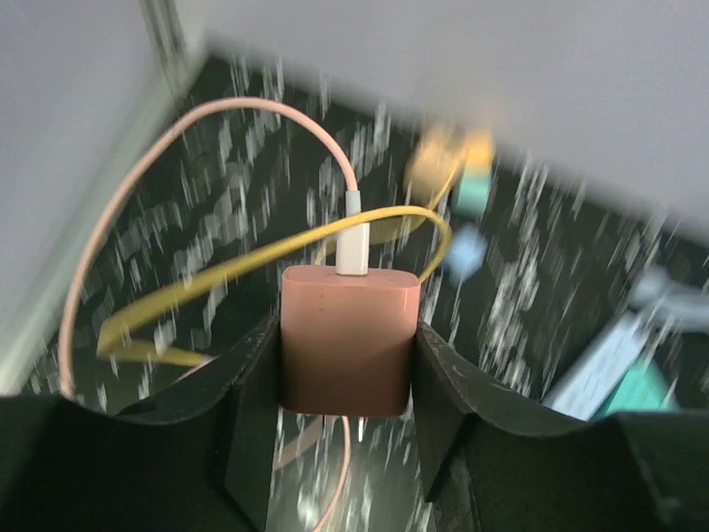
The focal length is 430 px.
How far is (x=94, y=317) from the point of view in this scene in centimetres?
46.7

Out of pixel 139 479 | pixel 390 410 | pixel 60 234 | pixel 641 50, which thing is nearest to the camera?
pixel 139 479

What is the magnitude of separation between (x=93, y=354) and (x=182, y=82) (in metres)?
0.371

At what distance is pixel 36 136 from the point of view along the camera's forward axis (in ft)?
1.396

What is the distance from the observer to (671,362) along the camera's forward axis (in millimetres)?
602

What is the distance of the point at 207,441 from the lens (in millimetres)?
64

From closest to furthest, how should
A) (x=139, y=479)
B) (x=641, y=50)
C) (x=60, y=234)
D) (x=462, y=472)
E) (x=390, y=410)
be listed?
1. (x=139, y=479)
2. (x=462, y=472)
3. (x=390, y=410)
4. (x=641, y=50)
5. (x=60, y=234)

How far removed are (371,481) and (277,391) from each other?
0.403 meters

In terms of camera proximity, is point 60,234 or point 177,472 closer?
point 177,472

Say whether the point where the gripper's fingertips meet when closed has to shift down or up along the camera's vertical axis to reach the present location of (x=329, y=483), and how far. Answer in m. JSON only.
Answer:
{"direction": "down", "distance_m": 0.211}

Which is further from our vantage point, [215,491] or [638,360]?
[638,360]

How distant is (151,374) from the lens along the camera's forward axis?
1.514ft

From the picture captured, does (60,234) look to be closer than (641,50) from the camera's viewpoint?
No

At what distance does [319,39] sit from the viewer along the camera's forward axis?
1.827 feet

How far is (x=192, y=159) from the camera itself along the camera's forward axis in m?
0.549

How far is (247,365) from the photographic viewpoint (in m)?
0.097

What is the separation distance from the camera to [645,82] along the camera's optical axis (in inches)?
19.02

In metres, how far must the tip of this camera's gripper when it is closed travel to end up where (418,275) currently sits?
0.422

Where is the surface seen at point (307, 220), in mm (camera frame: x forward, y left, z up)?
(556, 62, 64)

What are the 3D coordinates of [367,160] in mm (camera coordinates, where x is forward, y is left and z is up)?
(604, -16, 154)

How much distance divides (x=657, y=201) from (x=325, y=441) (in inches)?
23.87

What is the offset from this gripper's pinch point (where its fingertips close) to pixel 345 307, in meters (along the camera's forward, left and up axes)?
(-0.024, 0.001, 0.008)

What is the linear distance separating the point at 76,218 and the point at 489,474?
0.559 m

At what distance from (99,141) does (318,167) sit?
0.894 ft

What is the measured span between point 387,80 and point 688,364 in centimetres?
58.4

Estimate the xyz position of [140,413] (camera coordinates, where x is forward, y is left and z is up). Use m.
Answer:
(0.068, 0.034, -0.023)

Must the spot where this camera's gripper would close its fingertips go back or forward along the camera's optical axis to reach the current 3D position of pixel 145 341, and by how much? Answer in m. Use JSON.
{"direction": "forward", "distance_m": 0.321}
